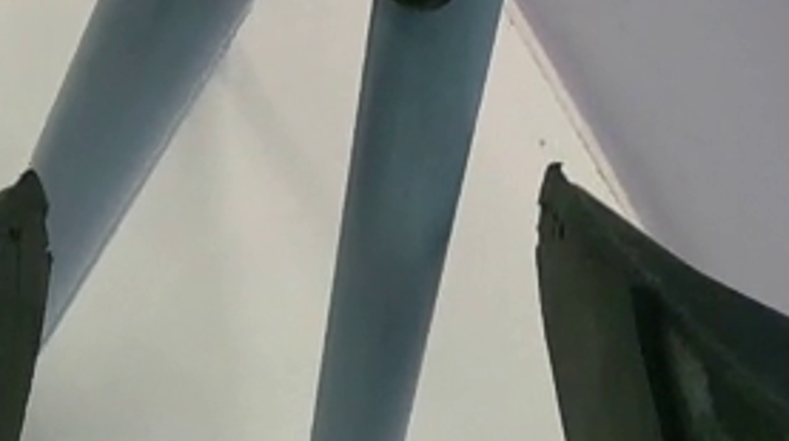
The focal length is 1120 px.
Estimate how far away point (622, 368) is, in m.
0.106
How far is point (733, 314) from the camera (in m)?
0.097
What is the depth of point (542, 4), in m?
0.496
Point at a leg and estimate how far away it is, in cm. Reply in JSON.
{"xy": [425, 58], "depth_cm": 11.6}
